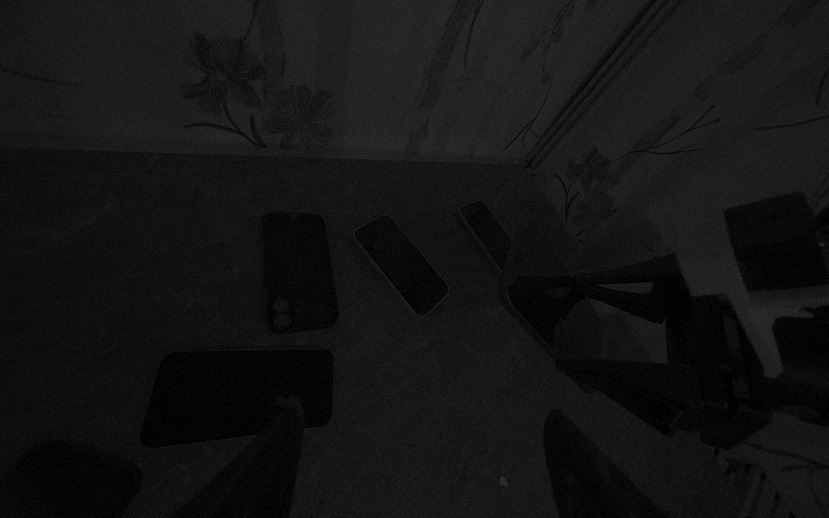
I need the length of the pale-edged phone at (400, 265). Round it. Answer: 15 cm.
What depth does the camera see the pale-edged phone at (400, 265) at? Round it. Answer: 41 cm.
